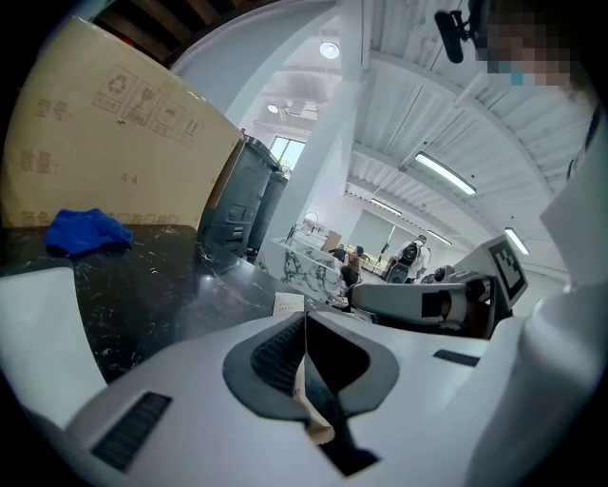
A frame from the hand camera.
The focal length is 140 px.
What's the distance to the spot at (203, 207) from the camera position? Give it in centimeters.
I'd say 39.2 centimeters.
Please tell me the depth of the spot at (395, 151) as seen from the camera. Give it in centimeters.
The depth is 209.9 centimeters.
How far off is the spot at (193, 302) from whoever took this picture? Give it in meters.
Roughly 0.140 meters from the viewpoint.
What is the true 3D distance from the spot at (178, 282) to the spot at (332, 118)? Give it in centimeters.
approx 161.1 centimeters
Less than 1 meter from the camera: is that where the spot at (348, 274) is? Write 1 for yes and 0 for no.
0
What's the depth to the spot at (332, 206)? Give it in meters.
Looks like 4.650 meters.
